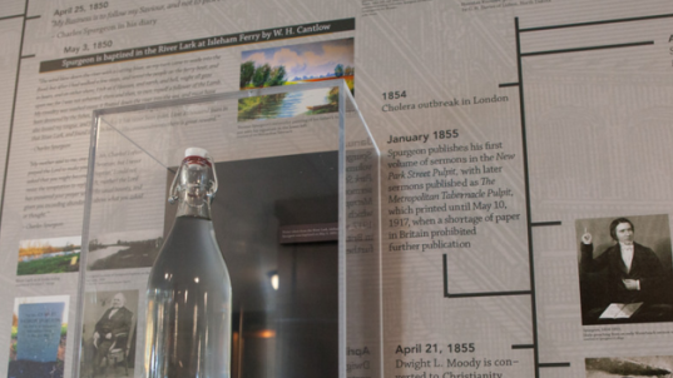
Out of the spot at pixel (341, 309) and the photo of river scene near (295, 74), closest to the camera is the spot at pixel (341, 309).
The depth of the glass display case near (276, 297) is 0.866m.
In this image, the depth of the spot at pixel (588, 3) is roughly 0.956m.
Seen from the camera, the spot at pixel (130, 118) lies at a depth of 0.874m.
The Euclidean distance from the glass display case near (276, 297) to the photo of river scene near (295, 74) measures 0.289m.
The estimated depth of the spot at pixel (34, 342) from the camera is 1.000m.
